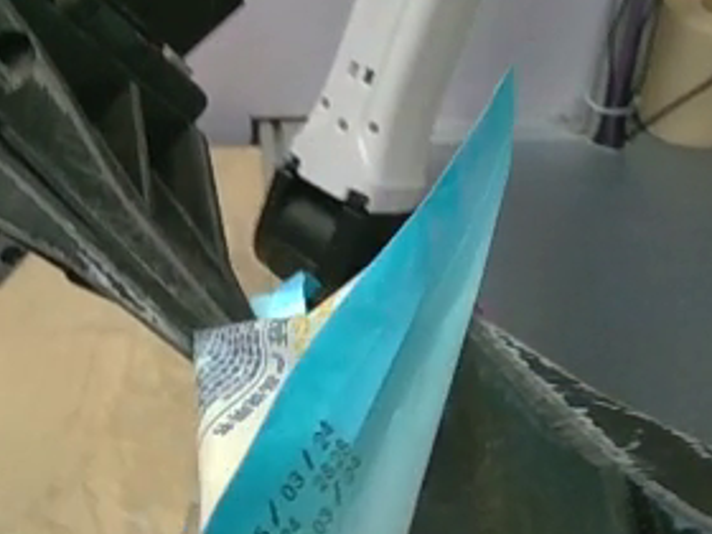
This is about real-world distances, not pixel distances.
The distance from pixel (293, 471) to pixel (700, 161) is 81.9 cm.
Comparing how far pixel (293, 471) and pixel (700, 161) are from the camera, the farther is pixel (700, 161).
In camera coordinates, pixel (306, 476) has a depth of 10.7 cm.
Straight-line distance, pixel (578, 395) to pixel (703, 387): 58.3 cm.
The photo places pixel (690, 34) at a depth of 81.1 cm.
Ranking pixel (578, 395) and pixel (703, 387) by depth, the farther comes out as pixel (703, 387).
